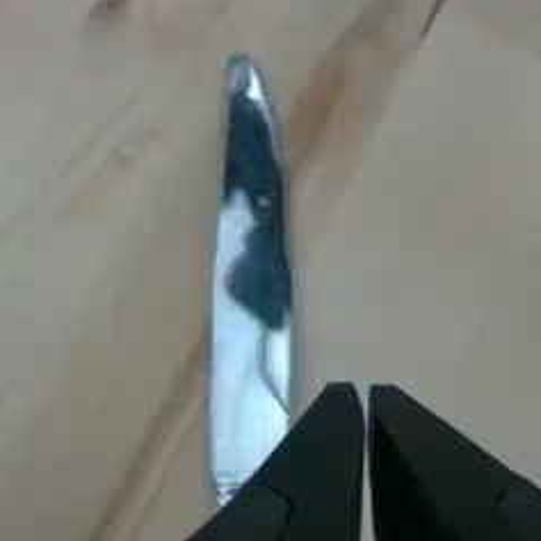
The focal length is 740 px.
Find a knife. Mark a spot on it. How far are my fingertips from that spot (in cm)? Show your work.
Where the fingertips would meet: pixel (364, 414), depth ~ 11.0 cm
Knife: pixel (252, 259), depth ~ 18.1 cm
Ahead = object depth - fingertip depth = 18.1 - 11.0 = 7.1 cm
Right of the fingertips ~ -2.1 cm
Down from the fingertips ~ -2.6 cm
Distance = sqrt(ahead**2 + right**2 + down**2) = sqrt(7.1**2 + (-2.1)**2 + (-2.6)**2) = 7.8 cm
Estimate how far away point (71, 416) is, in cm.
16.5
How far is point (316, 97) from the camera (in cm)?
20.2
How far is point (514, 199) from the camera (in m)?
0.194
